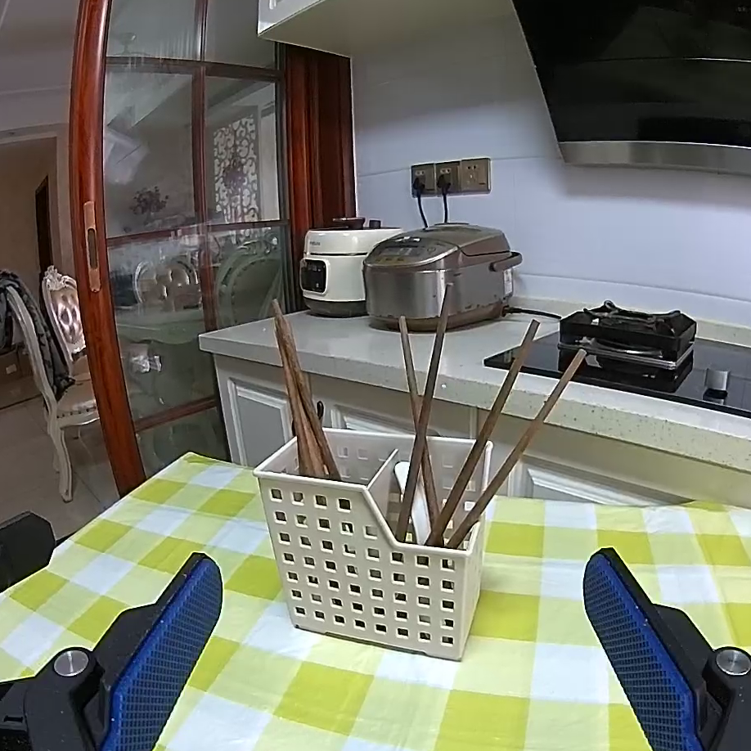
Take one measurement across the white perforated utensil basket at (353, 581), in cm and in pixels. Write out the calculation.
Actual span ≈ 16.1 cm
Edge pixels: (354, 638), (379, 433)
Span in the image = √((379 − 354)² + (638 − 433)²) = 207 px
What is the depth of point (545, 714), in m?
0.29
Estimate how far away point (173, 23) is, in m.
0.97
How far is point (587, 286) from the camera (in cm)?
112.1
